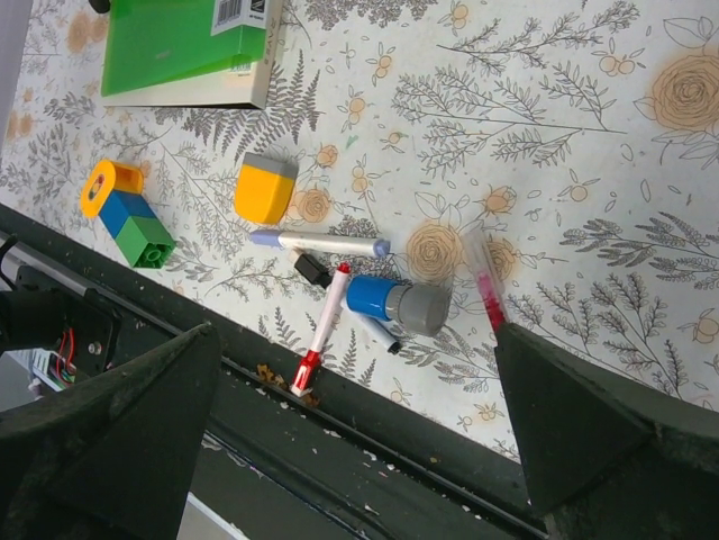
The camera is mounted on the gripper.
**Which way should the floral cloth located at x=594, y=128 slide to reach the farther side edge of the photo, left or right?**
left

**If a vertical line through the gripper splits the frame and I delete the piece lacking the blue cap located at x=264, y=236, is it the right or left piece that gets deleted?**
right

